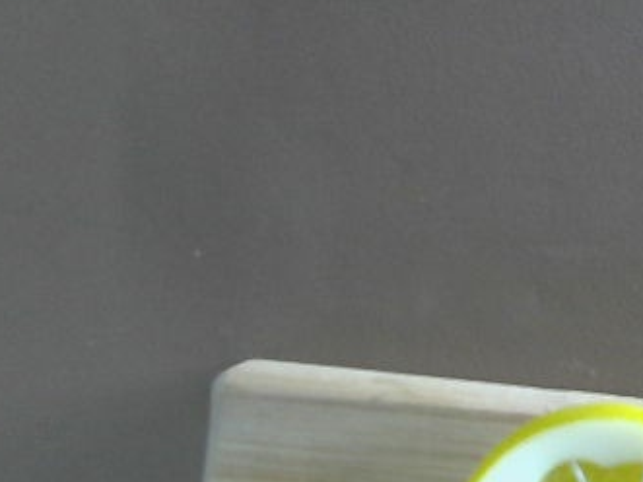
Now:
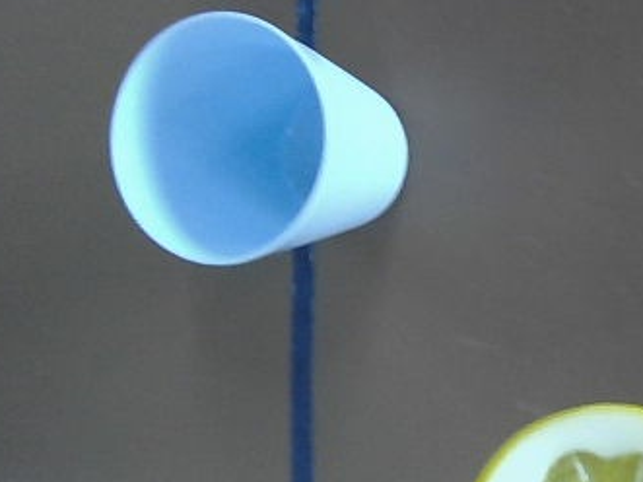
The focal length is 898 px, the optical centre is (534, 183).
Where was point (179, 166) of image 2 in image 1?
out of view
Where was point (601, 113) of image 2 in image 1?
out of view
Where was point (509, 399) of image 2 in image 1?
out of view
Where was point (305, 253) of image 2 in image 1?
out of view
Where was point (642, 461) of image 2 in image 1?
out of view
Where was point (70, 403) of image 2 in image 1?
out of view
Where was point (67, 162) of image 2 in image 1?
out of view
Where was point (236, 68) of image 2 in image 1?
out of view
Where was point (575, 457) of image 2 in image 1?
out of view
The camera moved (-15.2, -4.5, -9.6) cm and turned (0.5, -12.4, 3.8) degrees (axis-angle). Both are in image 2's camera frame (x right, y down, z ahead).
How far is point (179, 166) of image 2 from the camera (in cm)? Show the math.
Same point in image 1: out of view, so can't triangulate
Estimated depth: about 30.3 cm
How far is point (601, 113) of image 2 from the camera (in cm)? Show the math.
Same point in image 1: out of view, so can't triangulate
Estimated depth: about 32.7 cm
